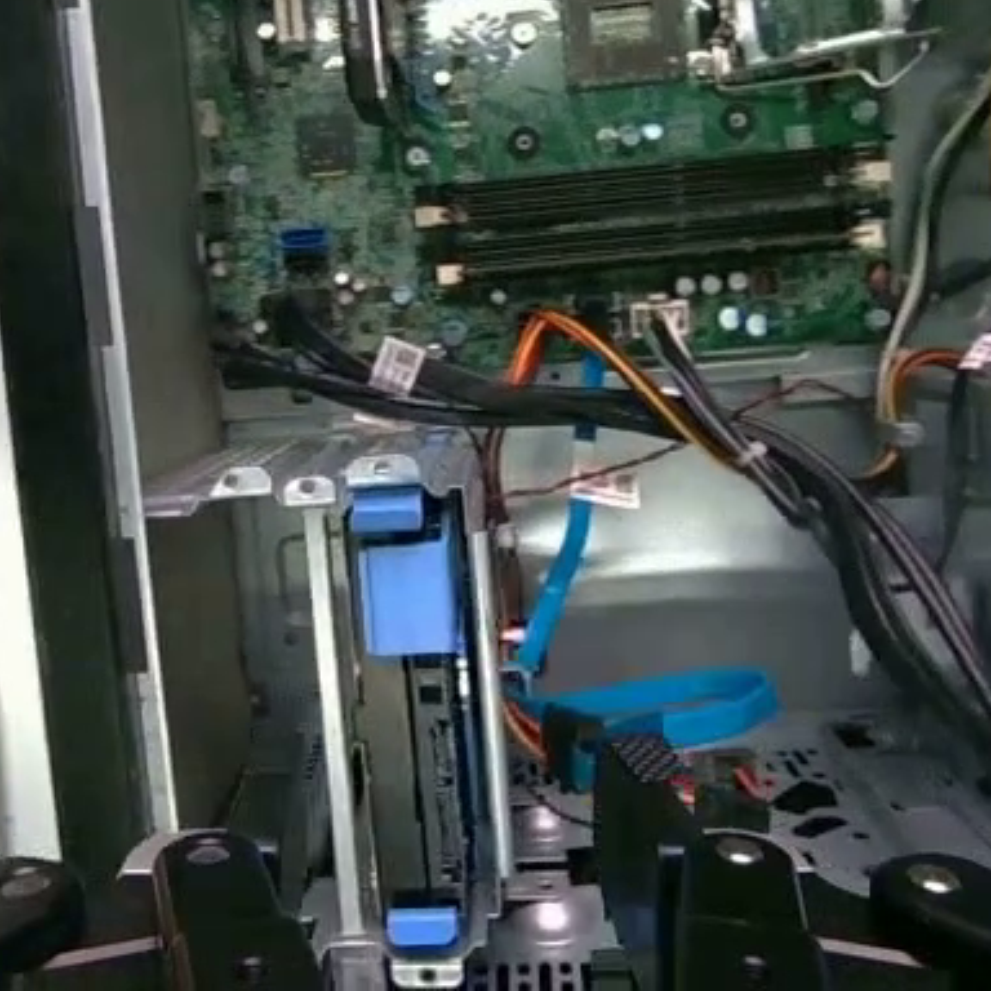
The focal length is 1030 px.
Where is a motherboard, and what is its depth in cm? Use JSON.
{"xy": [535, 11], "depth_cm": 36.5}
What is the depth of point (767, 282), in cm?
35.6
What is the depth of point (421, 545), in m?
0.241
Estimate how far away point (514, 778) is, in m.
0.345
